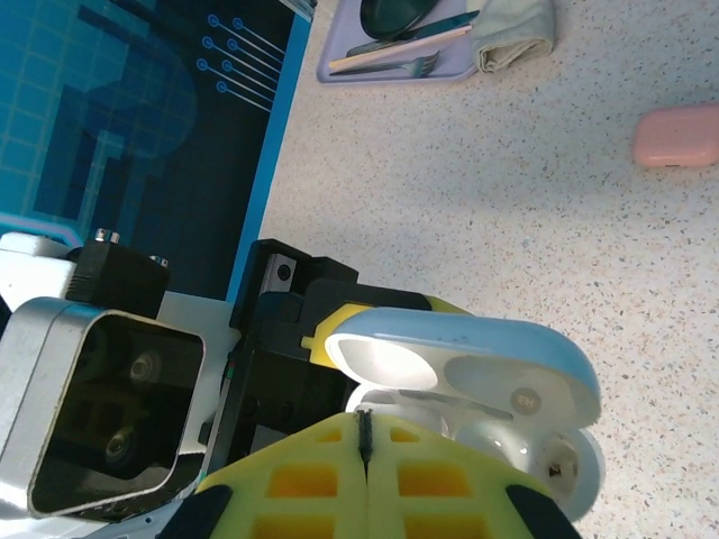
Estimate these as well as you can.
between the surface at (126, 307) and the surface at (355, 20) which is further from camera surface at (355, 20)
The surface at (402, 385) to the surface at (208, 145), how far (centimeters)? 71.9
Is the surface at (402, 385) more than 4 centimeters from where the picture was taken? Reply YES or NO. YES
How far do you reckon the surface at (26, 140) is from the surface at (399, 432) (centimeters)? 68.9
